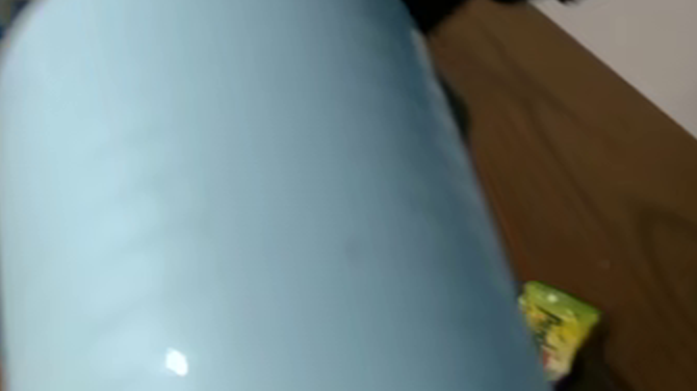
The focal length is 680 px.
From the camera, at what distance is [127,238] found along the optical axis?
7.2 centimetres

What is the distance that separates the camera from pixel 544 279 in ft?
1.877

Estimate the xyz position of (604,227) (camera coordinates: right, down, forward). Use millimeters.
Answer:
(228, 29, 604)

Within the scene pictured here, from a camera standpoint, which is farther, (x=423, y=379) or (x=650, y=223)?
(x=650, y=223)

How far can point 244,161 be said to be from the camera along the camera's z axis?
74 mm

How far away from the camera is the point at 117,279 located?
71mm

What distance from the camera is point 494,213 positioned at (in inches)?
24.98

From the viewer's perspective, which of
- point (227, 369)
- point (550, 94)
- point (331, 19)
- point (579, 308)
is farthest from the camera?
point (550, 94)

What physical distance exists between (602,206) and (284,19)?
589 millimetres

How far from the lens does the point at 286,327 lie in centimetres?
6.5

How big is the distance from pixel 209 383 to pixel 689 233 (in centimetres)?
60.7

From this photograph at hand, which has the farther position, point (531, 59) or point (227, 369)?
point (531, 59)

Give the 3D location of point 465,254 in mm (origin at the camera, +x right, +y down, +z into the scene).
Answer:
(13, 7, 77)

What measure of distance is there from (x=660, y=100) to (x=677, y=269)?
0.705ft

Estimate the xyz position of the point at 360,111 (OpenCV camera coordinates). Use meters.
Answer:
(0.001, -0.010, 0.081)

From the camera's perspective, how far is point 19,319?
78mm

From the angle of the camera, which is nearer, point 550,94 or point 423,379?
point 423,379

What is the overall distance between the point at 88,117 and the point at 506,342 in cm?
5.5

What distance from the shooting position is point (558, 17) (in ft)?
2.732

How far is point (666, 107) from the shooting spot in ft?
2.274

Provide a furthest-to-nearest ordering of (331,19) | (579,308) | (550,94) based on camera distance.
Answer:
(550,94), (579,308), (331,19)

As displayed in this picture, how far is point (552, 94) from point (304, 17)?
704mm
